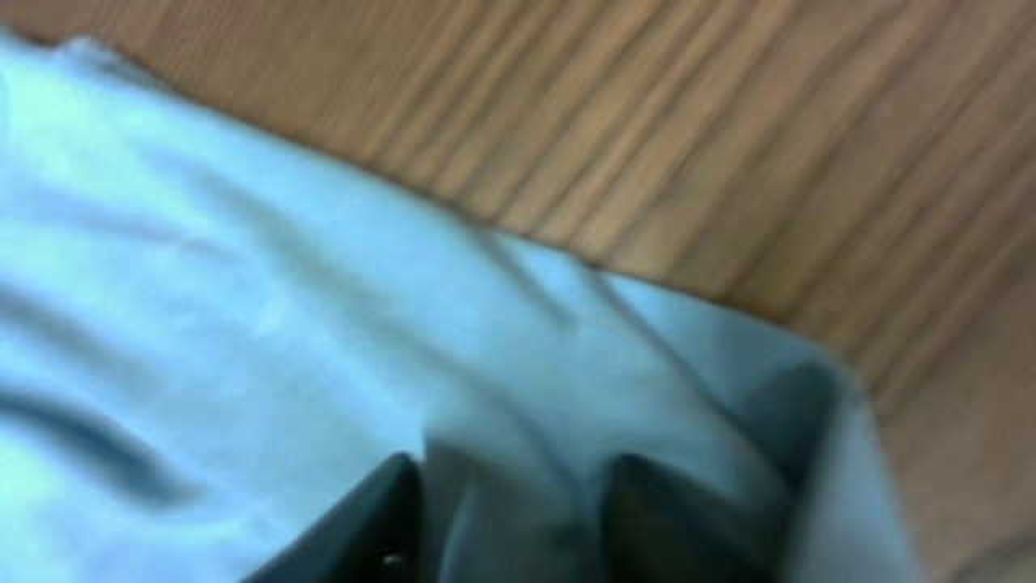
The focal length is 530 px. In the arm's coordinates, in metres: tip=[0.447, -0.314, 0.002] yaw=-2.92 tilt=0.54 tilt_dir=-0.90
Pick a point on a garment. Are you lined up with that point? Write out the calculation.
Garment: pixel (271, 329)
Where the gripper would land: (513, 480)
Error right in the picture ~ -0.051 m
Error up in the picture ~ 0.027 m
Picture right, in the arm's axes = (cos(yaw), sin(yaw)) = (cos(-2.92), sin(-2.92)) = (-0.976, -0.220)
Picture up, in the arm's axes = (-sin(yaw), cos(yaw)) = (0.220, -0.976)
Move = error right * picture right + error up * picture up = -0.051 * (-0.976, -0.220) + 0.027 * (0.220, -0.976) = (0.056, -0.015) m
Target = tip + move = (0.447, -0.314) + (0.056, -0.015) = (0.503, -0.329) m
Length of the move = sqrt(0.056**2 + (-0.015)**2) = 0.058 m
Lined up (within 0.02 m)? 0.058 >= 0.02, so no
